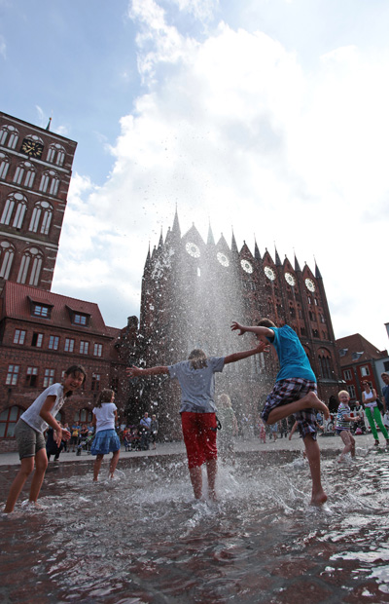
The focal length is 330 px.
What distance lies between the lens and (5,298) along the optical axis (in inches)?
1002

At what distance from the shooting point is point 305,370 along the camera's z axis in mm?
3199

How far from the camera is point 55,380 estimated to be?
79.3 ft

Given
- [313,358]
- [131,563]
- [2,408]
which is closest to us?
[131,563]

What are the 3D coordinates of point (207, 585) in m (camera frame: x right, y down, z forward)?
(0.06, 1.23, 1.43)

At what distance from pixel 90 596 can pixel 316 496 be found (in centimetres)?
208

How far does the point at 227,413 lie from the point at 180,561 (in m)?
5.94

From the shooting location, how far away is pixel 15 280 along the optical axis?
3269 cm

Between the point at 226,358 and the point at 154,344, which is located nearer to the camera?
the point at 226,358

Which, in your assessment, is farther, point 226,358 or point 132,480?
point 132,480

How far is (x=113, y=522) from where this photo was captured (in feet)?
8.45

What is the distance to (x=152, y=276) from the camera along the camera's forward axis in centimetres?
3559

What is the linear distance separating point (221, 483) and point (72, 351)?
2405 cm

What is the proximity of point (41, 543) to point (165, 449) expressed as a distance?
1434 cm

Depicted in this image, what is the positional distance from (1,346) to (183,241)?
841 inches

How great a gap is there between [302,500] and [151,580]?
2.00 m

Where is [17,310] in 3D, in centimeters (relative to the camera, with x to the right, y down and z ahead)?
(-1344, 63, 2489)

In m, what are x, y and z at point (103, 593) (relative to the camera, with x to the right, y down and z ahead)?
(-0.38, 1.23, 1.39)

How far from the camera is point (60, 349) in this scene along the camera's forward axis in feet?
83.7

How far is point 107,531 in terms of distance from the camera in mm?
2334

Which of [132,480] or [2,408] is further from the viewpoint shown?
[2,408]

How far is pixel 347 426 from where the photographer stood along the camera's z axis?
658 centimetres

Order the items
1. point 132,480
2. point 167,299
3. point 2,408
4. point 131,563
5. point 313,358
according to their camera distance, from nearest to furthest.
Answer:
point 131,563 → point 132,480 → point 2,408 → point 167,299 → point 313,358
